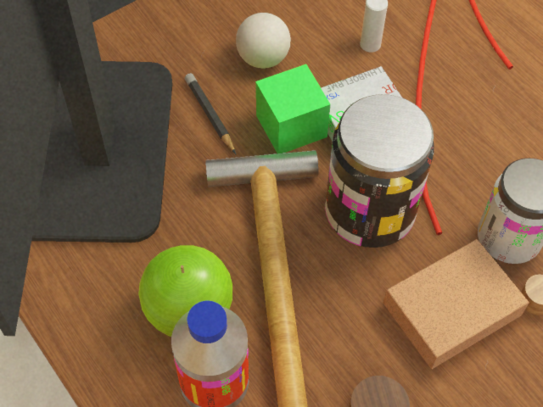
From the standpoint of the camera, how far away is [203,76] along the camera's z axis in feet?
3.23

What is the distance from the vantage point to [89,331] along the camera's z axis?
2.716 feet

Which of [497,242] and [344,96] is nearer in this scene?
[497,242]

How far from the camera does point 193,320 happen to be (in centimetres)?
69.0

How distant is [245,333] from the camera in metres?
0.73

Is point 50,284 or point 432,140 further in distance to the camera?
point 50,284

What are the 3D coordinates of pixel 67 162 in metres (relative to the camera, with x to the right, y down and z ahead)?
(-0.204, -0.041, 0.912)

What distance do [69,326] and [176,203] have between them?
0.16m

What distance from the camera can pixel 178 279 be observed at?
2.532 ft

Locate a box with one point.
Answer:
(455,303)

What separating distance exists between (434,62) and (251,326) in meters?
0.37

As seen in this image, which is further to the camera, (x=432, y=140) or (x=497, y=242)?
(x=497, y=242)

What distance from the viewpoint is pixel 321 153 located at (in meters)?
0.93

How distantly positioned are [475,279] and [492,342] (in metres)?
0.06

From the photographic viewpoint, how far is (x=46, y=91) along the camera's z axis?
2.483 ft

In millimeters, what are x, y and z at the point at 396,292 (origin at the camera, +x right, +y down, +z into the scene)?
(113, 80, 819)

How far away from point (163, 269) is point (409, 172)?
225 mm

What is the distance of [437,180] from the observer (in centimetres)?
91.8
